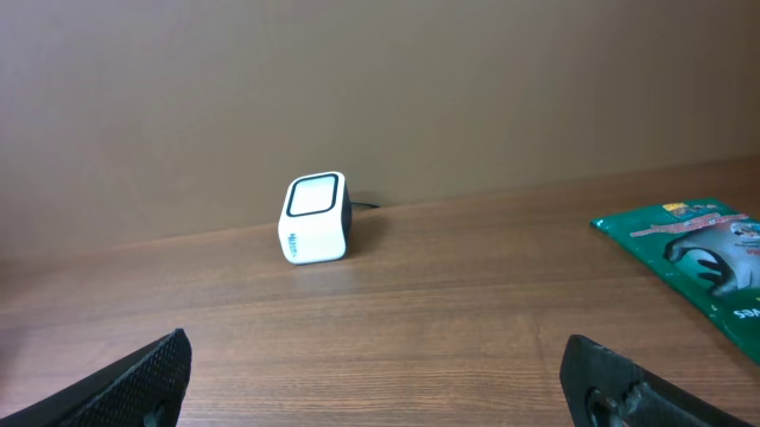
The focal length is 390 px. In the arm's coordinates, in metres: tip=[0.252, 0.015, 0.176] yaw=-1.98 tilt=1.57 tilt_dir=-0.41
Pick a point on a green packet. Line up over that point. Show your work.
Green packet: pixel (692, 237)
Going straight down, the gripper lands: below the picture
Error right in the picture: about 0.289 m
Error up in the picture: about 0.271 m
Picture right, in the arm's axes = (cos(yaw), sin(yaw)) = (cos(-1.98), sin(-1.98)) = (-0.398, -0.917)
Picture up, in the arm's axes = (-sin(yaw), cos(yaw)) = (0.917, -0.398)
Move = error right * picture right + error up * picture up = 0.289 * (-0.398, -0.917) + 0.271 * (0.917, -0.398) = (0.133, -0.373) m
Goal = tip + move = (0.252, 0.015) + (0.133, -0.373) = (0.385, -0.358) m
Length of the move = sqrt(0.133^2 + (-0.373)^2) = 0.396 m
Lined up already (within 0.02 m)? 0.396 >= 0.02, so no
